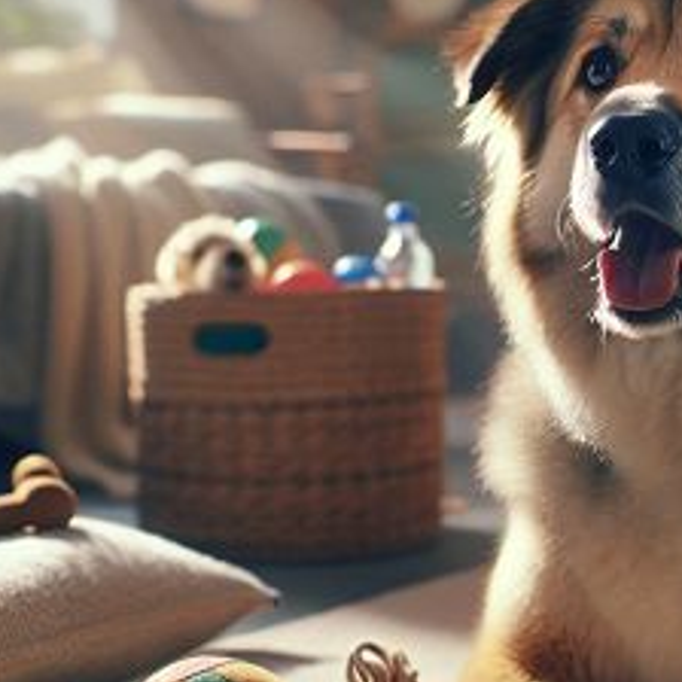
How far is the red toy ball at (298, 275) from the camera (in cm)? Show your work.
Edge pixels: (266, 283), (338, 283)
Physical size ≈ 12.7 cm
Apparent size = 338 − 266 = 72 px
Focal length ≈ 1760 px
Depth = focal length × physical size / apparent size = 1760 × 12.7 / 72 = 310.4 cm
